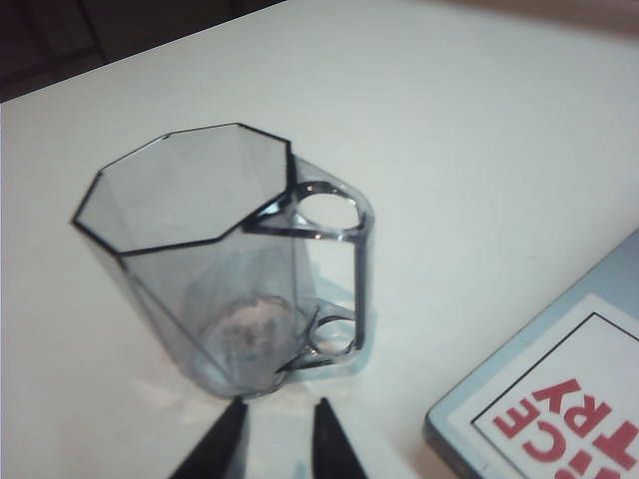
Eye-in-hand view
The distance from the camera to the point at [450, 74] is 43.7 cm.
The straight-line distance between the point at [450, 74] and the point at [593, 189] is 20.2 cm.
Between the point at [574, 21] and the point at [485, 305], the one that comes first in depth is the point at [485, 305].
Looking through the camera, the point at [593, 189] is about 28.7 cm away.
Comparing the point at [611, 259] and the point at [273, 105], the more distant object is the point at [273, 105].
